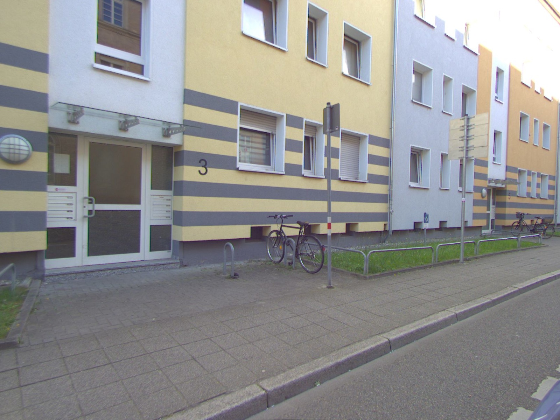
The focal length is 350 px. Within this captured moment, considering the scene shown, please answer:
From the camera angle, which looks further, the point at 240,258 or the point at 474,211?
the point at 474,211

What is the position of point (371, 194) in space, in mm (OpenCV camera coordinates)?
(2748, -454, 10254)

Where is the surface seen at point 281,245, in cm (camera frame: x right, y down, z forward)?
(4, 73, 736)

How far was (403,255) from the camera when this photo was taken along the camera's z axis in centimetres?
790

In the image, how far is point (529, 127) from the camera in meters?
17.6

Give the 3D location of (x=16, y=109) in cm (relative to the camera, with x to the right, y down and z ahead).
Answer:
(-368, -136, 499)

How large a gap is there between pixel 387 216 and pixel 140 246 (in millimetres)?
7304

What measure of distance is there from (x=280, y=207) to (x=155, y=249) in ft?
9.38

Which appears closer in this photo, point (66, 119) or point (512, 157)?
point (66, 119)

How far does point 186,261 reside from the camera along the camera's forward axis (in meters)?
6.79

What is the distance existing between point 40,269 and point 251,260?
367 centimetres

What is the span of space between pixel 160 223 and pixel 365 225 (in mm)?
5890

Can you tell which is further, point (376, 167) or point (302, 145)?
point (376, 167)

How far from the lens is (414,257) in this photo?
25.7ft

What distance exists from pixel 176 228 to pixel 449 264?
6098 millimetres

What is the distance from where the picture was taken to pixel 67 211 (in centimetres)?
582

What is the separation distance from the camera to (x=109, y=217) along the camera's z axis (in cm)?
629

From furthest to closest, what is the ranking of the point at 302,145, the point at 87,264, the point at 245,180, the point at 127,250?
the point at 302,145, the point at 245,180, the point at 127,250, the point at 87,264

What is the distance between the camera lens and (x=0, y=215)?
4930 millimetres

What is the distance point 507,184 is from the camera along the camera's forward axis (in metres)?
16.2

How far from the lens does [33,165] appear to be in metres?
5.15

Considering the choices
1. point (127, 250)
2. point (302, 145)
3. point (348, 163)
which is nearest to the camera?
point (127, 250)

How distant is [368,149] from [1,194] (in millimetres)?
8414
